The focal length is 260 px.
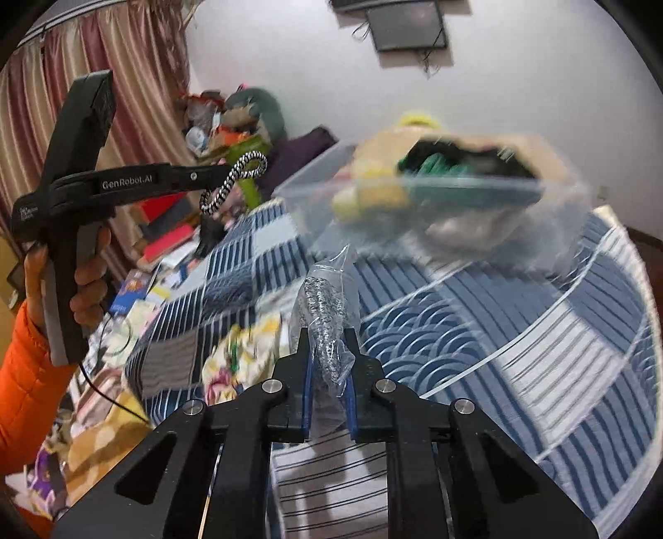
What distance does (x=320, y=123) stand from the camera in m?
1.45

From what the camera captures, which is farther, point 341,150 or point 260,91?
point 260,91

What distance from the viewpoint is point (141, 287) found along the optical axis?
73.6 cm

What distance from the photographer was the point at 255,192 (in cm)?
97.9

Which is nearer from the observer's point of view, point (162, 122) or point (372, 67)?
point (372, 67)

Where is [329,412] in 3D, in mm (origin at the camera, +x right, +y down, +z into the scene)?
(2, 64, 107)

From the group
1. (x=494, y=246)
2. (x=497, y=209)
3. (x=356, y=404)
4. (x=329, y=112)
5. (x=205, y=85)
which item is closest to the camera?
(x=356, y=404)

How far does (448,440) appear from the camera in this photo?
0.197 ft

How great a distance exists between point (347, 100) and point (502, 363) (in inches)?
62.53

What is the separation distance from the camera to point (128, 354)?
1.737 feet

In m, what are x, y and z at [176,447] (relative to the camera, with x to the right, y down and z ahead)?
(-0.039, 0.046, 0.048)

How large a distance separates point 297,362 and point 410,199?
0.13 m

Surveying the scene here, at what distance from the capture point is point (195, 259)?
0.68 metres

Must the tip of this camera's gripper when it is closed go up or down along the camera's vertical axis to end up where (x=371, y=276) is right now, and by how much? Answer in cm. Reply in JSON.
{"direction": "up", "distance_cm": 3.6}

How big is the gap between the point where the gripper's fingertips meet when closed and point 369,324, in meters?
0.05

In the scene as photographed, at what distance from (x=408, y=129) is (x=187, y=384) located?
2.687 ft

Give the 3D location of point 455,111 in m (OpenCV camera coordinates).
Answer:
(0.707, -0.878, 1.035)

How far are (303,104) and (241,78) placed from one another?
0.56 m

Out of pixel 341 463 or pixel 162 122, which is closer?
pixel 341 463

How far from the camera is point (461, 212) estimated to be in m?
0.15

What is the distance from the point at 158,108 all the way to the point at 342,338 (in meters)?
1.99

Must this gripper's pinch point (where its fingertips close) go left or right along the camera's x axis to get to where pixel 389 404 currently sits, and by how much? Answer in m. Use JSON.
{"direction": "right", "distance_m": 0.020}

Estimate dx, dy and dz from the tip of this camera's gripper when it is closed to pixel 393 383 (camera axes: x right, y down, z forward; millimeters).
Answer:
(23, 0, -50)

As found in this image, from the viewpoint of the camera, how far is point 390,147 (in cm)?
66.0

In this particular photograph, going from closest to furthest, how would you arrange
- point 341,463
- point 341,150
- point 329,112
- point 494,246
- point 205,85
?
point 341,463 < point 494,246 < point 341,150 < point 329,112 < point 205,85

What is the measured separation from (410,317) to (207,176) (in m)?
0.18

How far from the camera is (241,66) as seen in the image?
130.0cm
